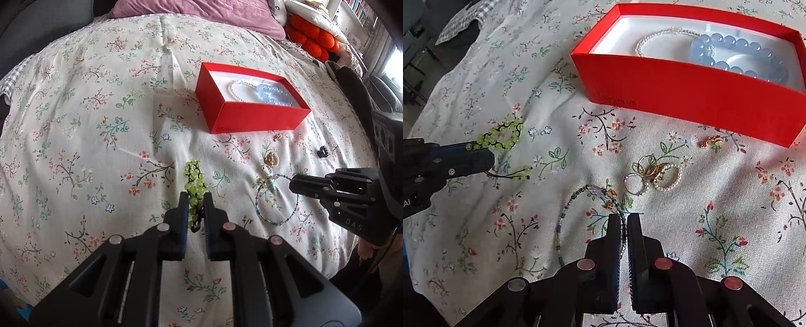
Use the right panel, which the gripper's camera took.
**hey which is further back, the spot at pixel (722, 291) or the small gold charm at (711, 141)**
The small gold charm at (711, 141)

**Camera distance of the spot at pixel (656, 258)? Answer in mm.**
81 mm

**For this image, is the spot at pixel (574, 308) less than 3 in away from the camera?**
Yes

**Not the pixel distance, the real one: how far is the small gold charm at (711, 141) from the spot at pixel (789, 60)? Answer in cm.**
10.0 cm

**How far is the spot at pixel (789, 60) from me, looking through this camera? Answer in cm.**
11.9 cm

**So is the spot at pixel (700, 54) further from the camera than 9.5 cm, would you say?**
Yes

